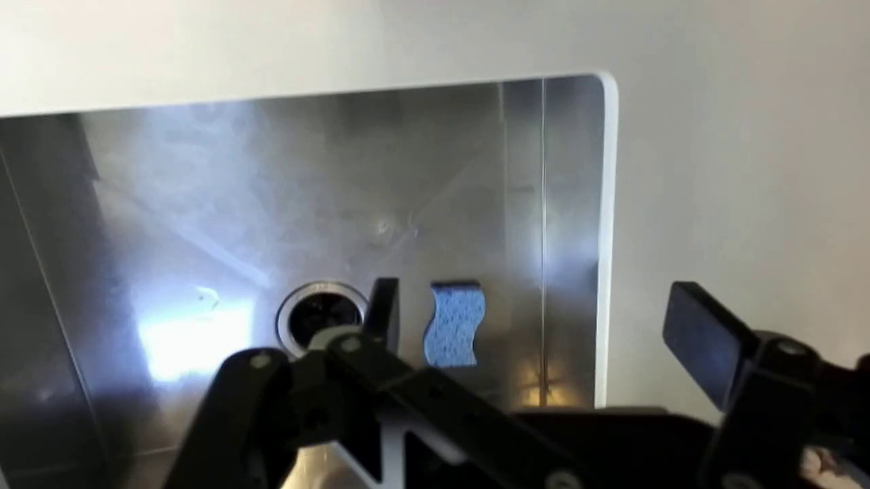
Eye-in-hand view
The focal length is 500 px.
What would you say the width of the blue sponge at (460, 303) is?
A) 3.6 inches
B) 2.3 inches
Answer: B
what is distance between the drain at (324, 304) and the blue sponge at (460, 303)
A) 6.6 inches
B) 4.2 inches
Answer: A
What distance separates the blue sponge at (460, 303) from the camera?
A) 5.1 inches
B) 11.2 inches
C) 24.4 inches
D) 2.3 inches
Answer: C
